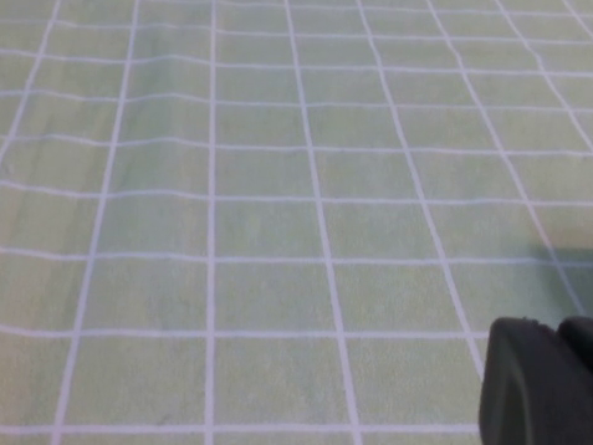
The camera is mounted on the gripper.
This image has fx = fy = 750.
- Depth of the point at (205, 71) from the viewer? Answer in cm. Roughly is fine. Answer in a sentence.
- In this image, the depth of the point at (205, 71) is roughly 42 cm.
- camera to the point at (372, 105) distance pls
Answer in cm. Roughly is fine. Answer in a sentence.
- The point at (372, 105) has a depth from the camera of 41 cm.
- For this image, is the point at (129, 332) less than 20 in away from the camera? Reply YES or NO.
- YES
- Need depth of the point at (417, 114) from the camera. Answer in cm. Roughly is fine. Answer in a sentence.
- The z-distance from the camera to the point at (417, 114) is 41 cm.
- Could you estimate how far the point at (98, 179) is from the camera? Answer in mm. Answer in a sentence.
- The point at (98, 179) sits 341 mm from the camera.
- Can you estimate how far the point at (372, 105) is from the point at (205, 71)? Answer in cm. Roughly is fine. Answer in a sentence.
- The vector from the point at (205, 71) to the point at (372, 105) has a length of 10 cm.
